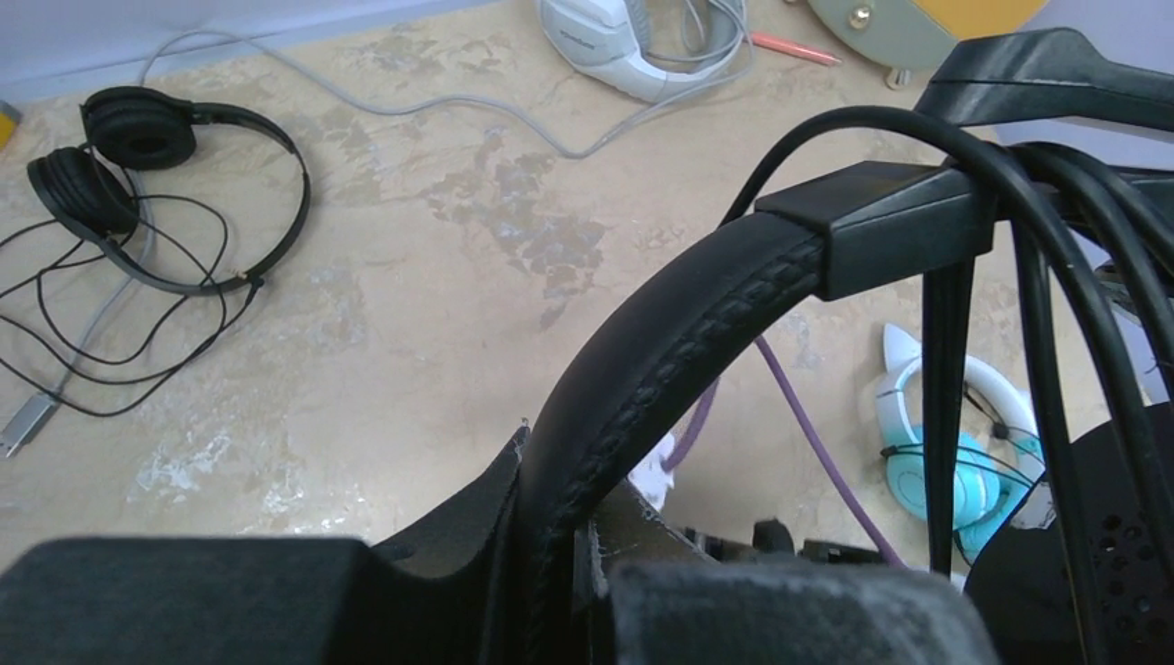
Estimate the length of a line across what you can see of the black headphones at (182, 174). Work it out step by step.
Physical span: about 15.4 cm
Edge pixels: (116, 263), (235, 105)
Span in the image = sqrt((235 - 116)^2 + (263 - 105)^2) = 198 px
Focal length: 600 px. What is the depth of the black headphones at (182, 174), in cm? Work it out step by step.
Distance = focal length * physical span / span in the image = 600 * 15.4 / 198 = 46.7 cm
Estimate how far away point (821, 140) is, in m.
0.630
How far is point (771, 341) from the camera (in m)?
0.566
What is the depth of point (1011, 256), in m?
0.642
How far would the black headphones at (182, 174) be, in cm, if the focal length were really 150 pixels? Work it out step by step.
Distance = focal length * physical span / span in the image = 150 * 15.4 / 198 = 11.7 cm
